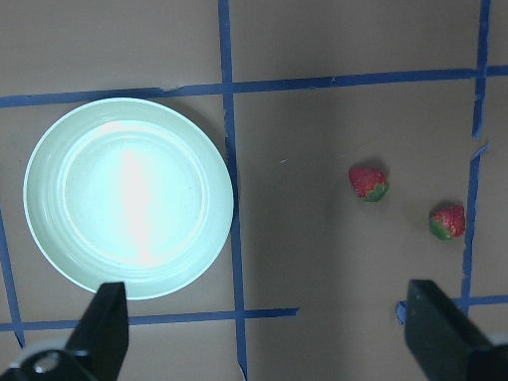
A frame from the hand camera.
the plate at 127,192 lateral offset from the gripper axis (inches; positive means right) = -5
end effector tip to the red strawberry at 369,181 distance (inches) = 12
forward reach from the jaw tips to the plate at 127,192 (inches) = 12
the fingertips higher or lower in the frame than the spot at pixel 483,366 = higher
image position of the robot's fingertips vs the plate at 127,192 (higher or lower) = lower
